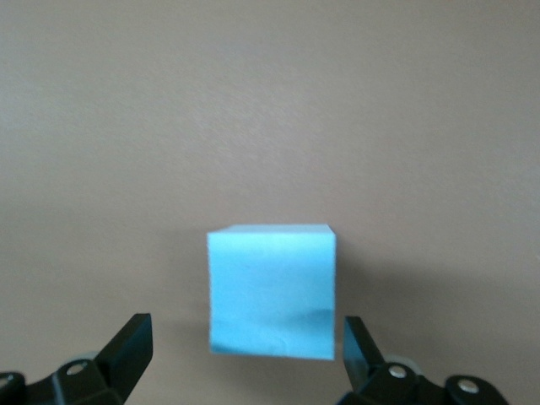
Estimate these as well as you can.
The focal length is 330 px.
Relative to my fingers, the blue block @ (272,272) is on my right.
